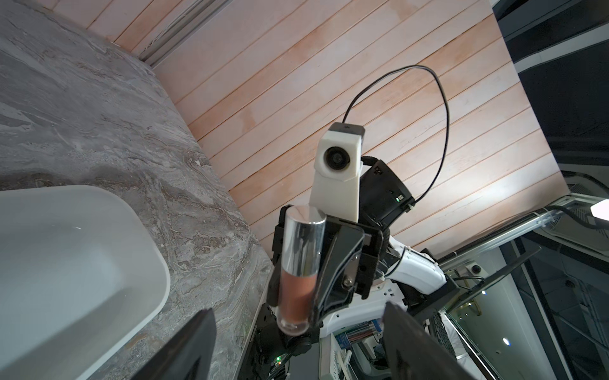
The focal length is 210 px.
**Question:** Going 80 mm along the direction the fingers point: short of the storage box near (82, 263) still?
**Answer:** yes

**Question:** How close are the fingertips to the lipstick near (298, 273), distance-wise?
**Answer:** ~27 mm

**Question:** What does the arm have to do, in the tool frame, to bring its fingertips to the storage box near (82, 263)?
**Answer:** left by 260 mm / down by 96 mm / forward by 130 mm

